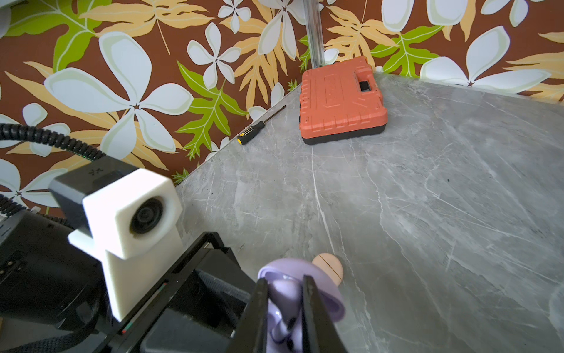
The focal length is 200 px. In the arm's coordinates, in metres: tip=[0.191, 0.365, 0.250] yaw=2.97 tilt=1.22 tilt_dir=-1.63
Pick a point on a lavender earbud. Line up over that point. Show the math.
Lavender earbud: at (282, 293)
Spot straight below the gripper: (285, 292)
Gap right in the picture ≈ -0.002 m
Gap up in the picture ≈ 0.000 m
Picture right, in the arm's axes = (cos(yaw), sin(yaw)) = (cos(2.97), sin(2.97)) = (-0.985, 0.171)
Picture up, in the arm's axes = (-sin(yaw), cos(yaw)) = (-0.171, -0.985)
Move = gap right × picture right + gap up × picture up = -0.002 × (-0.985, 0.171) + 0.000 × (-0.171, -0.985) = (0.002, 0.000) m
Target = tip + move = (0.191, 0.365) + (0.002, 0.000) = (0.193, 0.365) m
Length of the move = √(0.002² + 0.000²) = 0.002 m
Lined up to begin with (within 0.02 m)? 0.002 < 0.02, so yes
